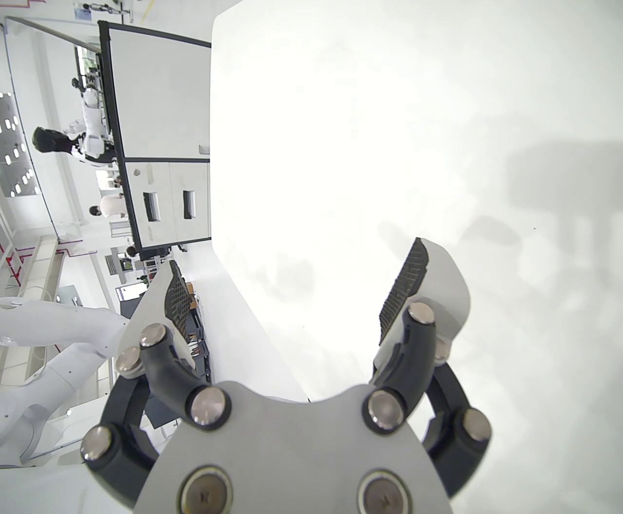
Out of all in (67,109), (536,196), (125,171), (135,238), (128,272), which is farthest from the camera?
(128,272)

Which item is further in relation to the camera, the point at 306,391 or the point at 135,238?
the point at 135,238

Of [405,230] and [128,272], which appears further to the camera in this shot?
[128,272]

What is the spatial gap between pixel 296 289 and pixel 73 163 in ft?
21.878

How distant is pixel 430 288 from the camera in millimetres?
83

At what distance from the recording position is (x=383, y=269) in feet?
0.769

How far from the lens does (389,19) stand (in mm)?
182

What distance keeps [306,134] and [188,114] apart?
66.9 centimetres

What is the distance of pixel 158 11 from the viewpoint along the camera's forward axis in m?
3.982

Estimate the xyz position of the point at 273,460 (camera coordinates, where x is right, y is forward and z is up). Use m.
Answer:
(-0.006, 0.046, -0.045)

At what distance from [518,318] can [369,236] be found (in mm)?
137

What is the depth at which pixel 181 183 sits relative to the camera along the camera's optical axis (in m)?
0.868

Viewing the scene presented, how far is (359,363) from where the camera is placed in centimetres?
28.7

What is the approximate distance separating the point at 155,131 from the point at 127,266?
6.344 meters

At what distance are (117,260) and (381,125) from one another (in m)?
7.113

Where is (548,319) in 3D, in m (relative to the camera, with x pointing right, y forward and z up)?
(0.157, 0.134, -0.047)

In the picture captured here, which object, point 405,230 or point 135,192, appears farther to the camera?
point 135,192

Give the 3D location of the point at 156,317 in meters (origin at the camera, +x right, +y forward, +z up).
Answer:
(-0.055, 0.086, -0.027)

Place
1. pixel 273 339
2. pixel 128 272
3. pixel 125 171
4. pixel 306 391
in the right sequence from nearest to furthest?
pixel 306 391, pixel 273 339, pixel 125 171, pixel 128 272

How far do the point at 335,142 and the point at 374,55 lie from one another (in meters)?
0.085

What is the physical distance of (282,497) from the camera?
0.042 metres

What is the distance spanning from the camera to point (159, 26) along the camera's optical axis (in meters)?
3.973

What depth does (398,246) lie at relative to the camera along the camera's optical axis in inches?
8.53
